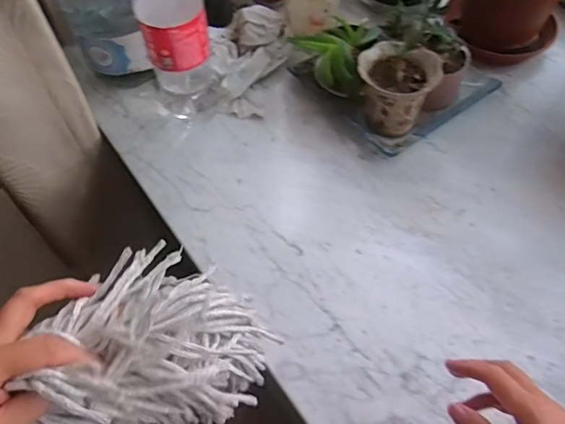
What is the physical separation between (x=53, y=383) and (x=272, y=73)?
613mm

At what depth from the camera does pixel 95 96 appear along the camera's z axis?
0.79 m

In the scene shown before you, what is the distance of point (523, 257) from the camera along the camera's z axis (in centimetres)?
62.5

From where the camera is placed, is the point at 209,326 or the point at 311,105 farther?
the point at 311,105

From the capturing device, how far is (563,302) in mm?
588

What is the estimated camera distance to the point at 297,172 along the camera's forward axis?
700 mm

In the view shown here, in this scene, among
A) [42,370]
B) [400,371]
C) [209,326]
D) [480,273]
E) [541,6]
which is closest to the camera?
[42,370]

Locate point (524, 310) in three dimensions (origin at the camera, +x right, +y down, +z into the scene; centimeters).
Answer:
(29.4, 12.0, 58.3)

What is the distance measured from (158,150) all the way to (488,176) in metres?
0.49

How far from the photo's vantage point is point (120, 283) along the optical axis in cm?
35.4

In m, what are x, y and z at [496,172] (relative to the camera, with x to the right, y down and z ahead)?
(0.307, -0.057, 0.689)

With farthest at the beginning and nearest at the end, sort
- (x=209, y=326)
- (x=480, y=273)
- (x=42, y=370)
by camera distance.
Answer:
(x=480, y=273)
(x=209, y=326)
(x=42, y=370)

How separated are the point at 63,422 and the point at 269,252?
331 mm

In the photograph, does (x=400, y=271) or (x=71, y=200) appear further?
(x=71, y=200)

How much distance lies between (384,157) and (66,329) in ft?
1.67

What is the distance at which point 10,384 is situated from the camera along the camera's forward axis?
0.31 m

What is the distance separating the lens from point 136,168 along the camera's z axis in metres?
0.71

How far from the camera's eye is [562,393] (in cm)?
53.1

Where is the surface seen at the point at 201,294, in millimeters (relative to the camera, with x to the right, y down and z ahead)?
(-64, 65, 379)

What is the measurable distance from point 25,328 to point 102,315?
5.4cm

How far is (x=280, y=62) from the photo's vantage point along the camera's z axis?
0.80m

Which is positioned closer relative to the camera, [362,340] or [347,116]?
[362,340]

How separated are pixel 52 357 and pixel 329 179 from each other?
46.2 centimetres
